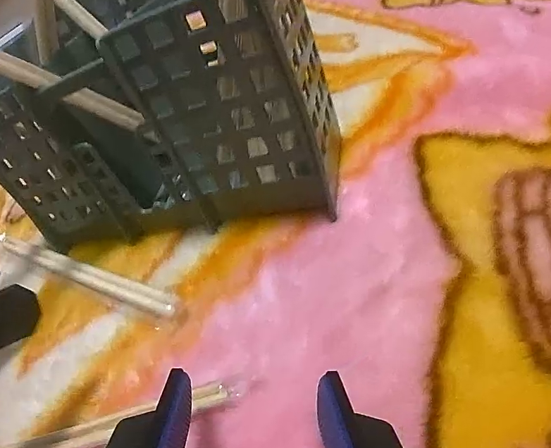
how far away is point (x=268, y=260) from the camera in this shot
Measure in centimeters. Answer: 18.1 cm
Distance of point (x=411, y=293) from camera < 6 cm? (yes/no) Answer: No
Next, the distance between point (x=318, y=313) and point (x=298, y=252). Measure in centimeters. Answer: 3.2 cm
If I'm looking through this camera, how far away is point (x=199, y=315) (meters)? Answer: 0.171 m
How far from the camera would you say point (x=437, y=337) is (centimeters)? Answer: 13.1 cm
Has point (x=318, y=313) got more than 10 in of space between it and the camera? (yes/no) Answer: No
